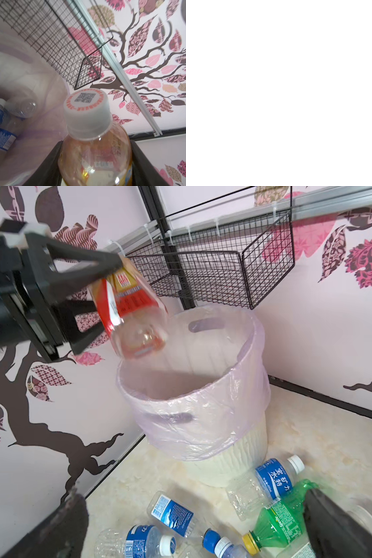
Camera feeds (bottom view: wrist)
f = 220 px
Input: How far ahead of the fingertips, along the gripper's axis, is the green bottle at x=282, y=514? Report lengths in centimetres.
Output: Approx. 17.8cm.
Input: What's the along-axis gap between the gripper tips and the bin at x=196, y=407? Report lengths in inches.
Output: Looks like 7.6in.
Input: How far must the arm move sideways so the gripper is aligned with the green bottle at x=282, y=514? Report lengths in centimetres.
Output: 15.4cm right, more or less.
